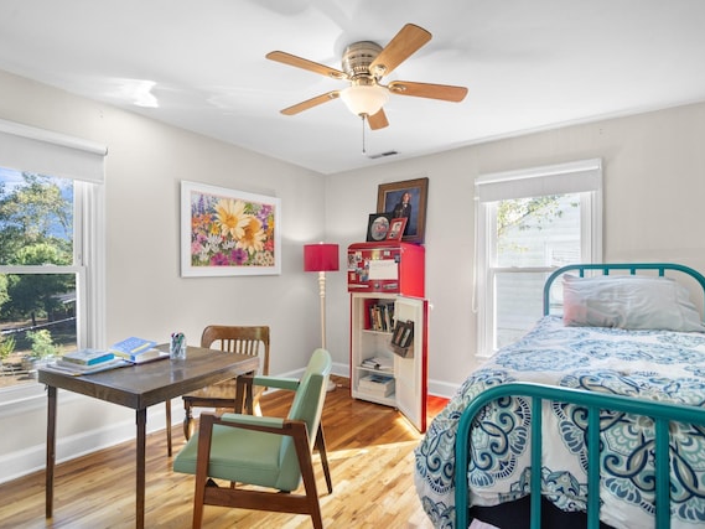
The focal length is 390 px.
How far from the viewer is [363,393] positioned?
12.0 feet

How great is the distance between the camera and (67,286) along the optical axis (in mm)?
2534

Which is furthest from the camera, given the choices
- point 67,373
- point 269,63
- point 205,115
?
point 205,115

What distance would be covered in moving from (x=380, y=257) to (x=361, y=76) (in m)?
1.81

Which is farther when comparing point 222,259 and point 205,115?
point 222,259

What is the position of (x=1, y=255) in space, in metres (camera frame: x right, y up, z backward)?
(-2.07, 0.05, -2.26)

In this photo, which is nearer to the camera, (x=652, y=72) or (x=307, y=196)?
(x=652, y=72)

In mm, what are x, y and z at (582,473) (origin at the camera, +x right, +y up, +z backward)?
(628, -571, -1093)

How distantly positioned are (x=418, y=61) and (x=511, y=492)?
2.03 metres

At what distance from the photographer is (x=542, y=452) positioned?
1.15 m

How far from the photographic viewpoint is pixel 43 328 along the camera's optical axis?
2.44m

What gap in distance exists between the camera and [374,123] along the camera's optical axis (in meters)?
2.38

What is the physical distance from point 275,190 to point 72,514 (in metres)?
2.90

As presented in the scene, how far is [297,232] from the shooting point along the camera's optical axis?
4.20 m

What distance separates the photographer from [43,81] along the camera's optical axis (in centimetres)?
232

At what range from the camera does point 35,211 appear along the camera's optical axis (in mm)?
2400

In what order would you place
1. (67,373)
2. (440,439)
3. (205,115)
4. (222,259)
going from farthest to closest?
(222,259), (205,115), (67,373), (440,439)

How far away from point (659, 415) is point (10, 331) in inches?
122

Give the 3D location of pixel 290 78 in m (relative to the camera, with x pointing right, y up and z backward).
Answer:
(-0.37, 1.11, -2.33)

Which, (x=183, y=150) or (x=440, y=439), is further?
(x=183, y=150)

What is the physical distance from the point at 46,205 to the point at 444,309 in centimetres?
320

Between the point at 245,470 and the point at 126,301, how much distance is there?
1.75 m

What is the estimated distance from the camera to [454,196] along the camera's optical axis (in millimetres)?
3703
